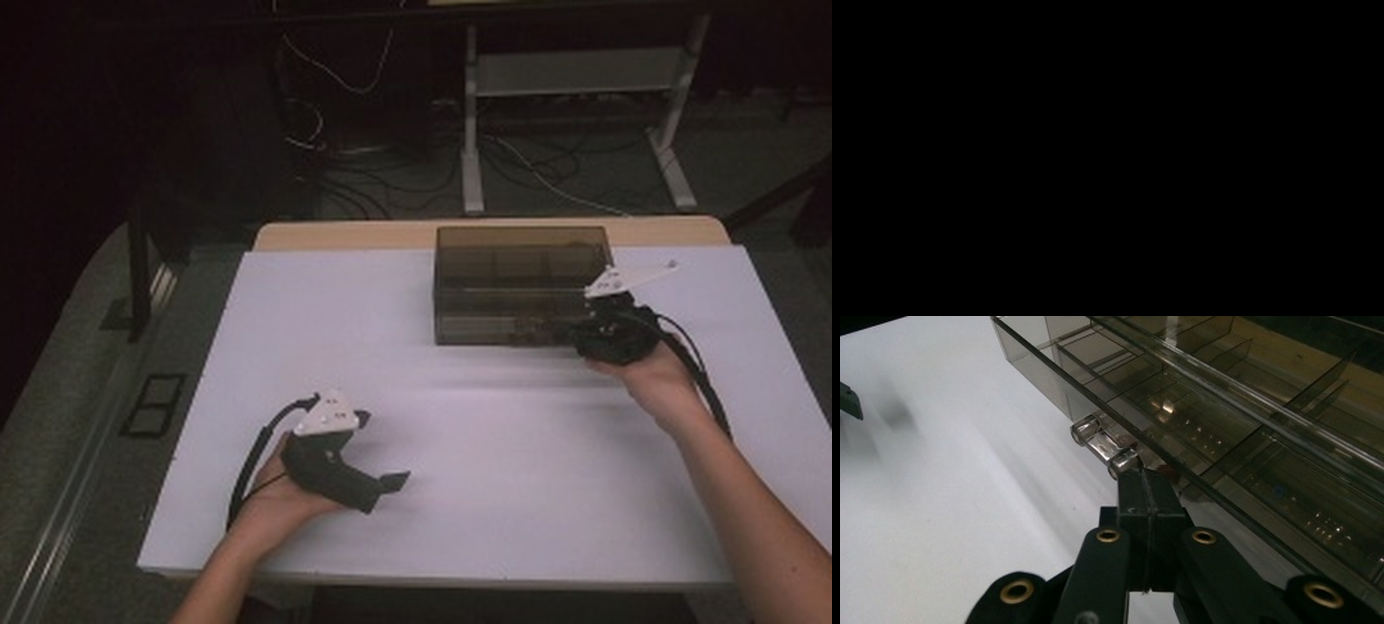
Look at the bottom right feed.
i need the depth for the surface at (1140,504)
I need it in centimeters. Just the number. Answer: 7.9
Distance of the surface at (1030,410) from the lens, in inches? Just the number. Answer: 10.2
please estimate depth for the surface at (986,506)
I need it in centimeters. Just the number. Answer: 20.1
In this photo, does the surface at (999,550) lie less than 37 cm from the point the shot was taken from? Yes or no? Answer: Yes
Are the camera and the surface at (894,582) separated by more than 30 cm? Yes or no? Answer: No
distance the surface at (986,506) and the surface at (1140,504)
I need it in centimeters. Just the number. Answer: 15.8
